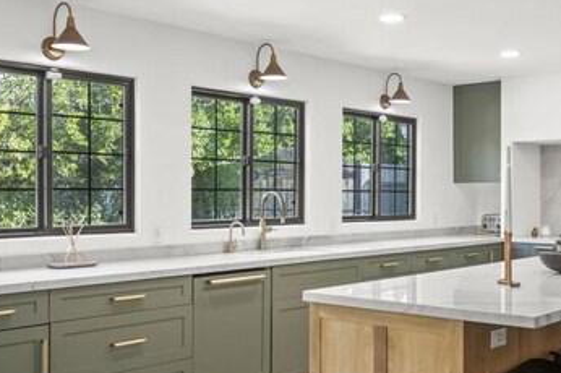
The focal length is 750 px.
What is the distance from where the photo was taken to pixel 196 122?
532 centimetres

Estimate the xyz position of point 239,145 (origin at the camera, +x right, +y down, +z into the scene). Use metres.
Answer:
(-0.30, -0.30, 5.58)

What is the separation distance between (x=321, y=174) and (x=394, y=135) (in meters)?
1.24

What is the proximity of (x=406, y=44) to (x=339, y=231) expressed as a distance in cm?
163

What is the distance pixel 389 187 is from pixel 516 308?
4.38 metres

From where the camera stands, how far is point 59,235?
452 centimetres

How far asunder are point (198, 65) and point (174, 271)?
1625mm

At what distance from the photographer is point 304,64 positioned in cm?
598

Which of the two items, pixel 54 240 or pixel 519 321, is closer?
pixel 519 321

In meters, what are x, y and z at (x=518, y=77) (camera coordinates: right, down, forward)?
(2.21, -1.02, 6.82)

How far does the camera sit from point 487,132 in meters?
7.13

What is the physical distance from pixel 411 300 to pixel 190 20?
278 cm

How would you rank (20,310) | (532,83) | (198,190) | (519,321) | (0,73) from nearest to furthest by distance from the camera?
(519,321), (20,310), (0,73), (198,190), (532,83)

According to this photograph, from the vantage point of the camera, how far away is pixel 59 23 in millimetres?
4505

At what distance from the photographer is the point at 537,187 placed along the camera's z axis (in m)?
7.21

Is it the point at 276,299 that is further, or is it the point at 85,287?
the point at 276,299

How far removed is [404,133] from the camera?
7.10 m

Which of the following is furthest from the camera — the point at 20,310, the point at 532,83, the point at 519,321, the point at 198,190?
the point at 532,83

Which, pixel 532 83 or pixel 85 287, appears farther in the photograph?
pixel 532 83

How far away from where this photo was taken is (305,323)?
16.6 feet

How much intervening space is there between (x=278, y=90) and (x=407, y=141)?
1.86 meters

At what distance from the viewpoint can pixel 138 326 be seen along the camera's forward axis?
410 cm

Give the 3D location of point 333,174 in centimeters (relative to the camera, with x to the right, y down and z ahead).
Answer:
(44, -10, 616)
